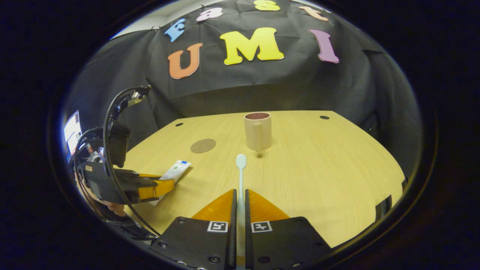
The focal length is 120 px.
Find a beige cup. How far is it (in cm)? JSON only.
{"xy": [257, 120], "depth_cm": 28.6}
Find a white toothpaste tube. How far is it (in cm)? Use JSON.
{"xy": [180, 166], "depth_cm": 28.8}
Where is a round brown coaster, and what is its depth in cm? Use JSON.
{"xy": [205, 143], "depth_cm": 41.3}
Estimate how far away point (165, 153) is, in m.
0.385
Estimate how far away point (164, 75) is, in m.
0.641
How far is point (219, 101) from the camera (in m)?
0.687
